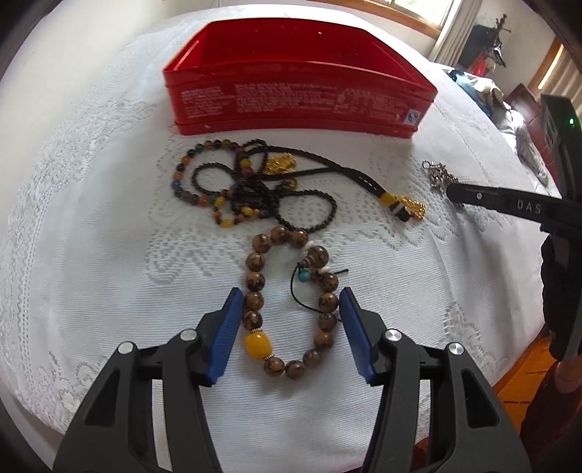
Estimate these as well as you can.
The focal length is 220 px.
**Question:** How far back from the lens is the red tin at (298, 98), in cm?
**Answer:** 15.7 centimeters

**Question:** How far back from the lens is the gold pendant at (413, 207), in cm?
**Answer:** 15.9 centimeters

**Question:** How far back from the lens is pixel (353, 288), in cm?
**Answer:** 13.2 centimeters

